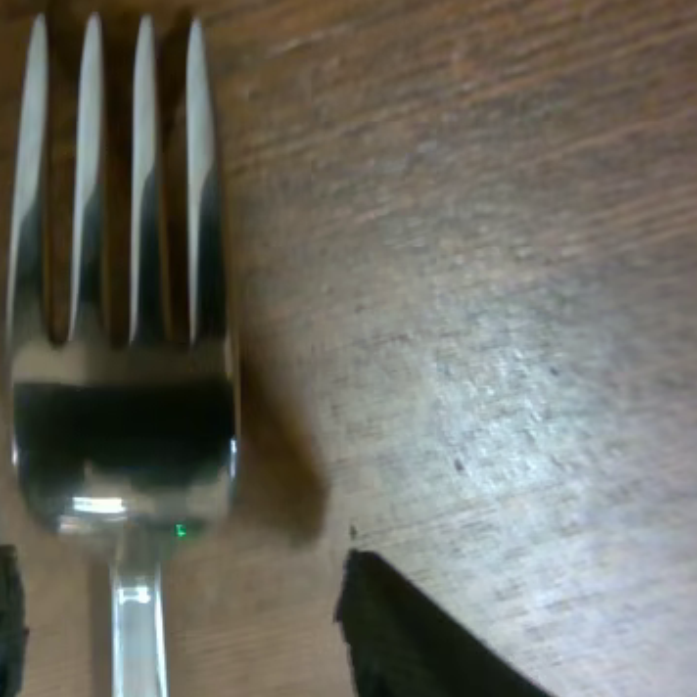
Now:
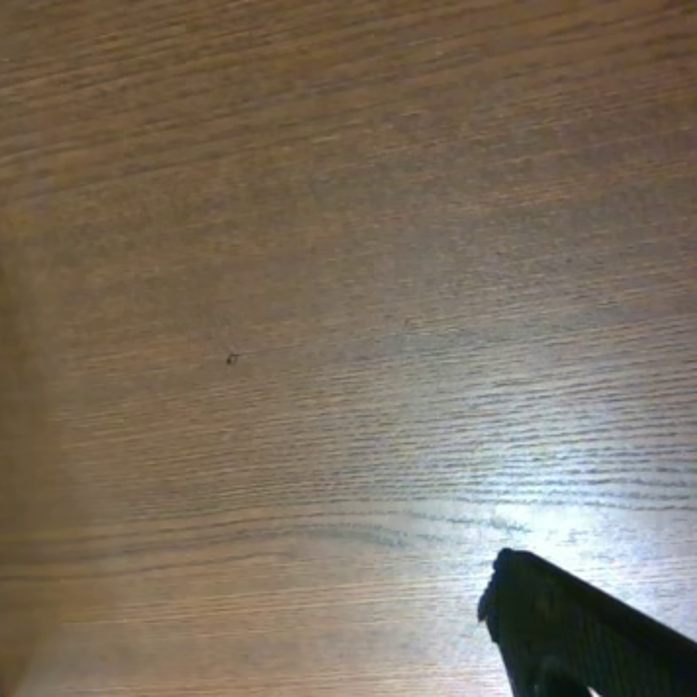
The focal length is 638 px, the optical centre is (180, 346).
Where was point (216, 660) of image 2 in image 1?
out of view
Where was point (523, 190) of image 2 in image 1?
[617, 215]
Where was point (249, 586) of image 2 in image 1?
out of view
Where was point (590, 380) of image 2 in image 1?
out of view
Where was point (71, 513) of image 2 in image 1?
out of view
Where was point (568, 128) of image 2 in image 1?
out of view
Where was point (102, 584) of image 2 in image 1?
out of view
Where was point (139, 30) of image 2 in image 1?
out of view
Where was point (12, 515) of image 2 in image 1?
out of view
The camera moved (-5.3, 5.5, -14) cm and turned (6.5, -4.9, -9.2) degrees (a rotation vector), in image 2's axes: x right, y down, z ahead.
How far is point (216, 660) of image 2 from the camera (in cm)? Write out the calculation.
In image 1: out of view, so can't triangulate
Depth ≈ 30.2 cm
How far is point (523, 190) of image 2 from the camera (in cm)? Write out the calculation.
In image 1: (617, 215)
Lens distortion: small
Corrected for the turn = (617, 215) rotated by (-6.5, 4.9, 9.2) degrees = (707, 362)
Disparity in x = 707 - 523 = 184 px
Pixels from centre = 707 - 180 = 527 px
Depth = (focal length * move right - pixels from centre * move ahead) / disparity = (638 * (-5.3) - 527 * (-14)) / 184 = (-3381.4 - (-7378)) / 184 = 3996.6 / 184 = 21.7 cm
